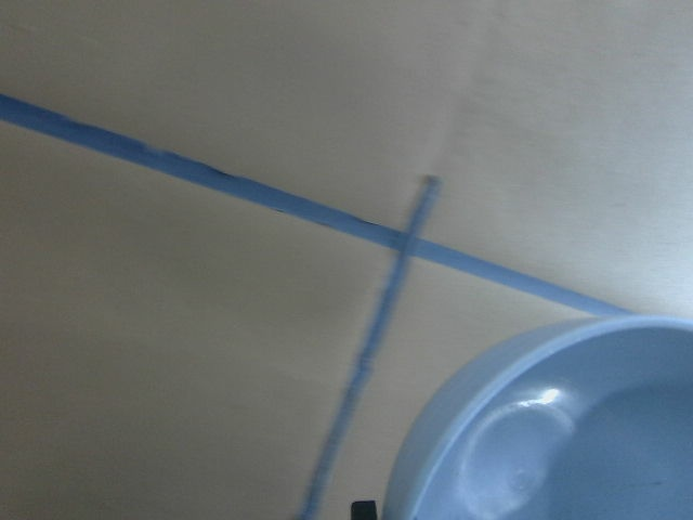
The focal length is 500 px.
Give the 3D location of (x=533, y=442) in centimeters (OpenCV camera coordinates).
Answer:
(7.0, 6.7, 18.9)

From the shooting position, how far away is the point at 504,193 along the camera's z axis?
286 mm

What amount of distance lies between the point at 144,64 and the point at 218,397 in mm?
154

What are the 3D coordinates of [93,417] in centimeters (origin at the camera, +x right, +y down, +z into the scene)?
(-11.3, 6.9, 22.5)

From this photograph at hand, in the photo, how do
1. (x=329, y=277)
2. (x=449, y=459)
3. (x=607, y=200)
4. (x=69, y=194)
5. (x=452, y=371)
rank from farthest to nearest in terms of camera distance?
1. (x=607, y=200)
2. (x=452, y=371)
3. (x=329, y=277)
4. (x=69, y=194)
5. (x=449, y=459)

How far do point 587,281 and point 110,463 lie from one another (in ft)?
0.934

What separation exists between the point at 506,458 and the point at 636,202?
215mm

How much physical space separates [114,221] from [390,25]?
0.525 ft

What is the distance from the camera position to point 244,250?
0.781ft

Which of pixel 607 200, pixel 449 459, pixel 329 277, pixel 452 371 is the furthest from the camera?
pixel 607 200

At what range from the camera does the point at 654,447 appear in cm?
18.4

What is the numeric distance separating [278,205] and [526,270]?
0.154m

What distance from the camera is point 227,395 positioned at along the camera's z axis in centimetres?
24.5

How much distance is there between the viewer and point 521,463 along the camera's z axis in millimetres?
189

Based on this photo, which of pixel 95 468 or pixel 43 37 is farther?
pixel 95 468

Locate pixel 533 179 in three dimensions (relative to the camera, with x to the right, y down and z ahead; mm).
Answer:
(108, -48, 291)

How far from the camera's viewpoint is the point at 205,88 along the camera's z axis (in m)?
0.222

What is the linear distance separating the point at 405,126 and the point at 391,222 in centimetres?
5.0

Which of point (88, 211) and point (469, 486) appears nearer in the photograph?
point (469, 486)

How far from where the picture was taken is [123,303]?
223 millimetres

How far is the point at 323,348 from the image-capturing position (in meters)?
0.259

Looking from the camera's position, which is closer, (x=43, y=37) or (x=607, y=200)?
(x=43, y=37)

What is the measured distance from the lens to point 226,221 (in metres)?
0.233
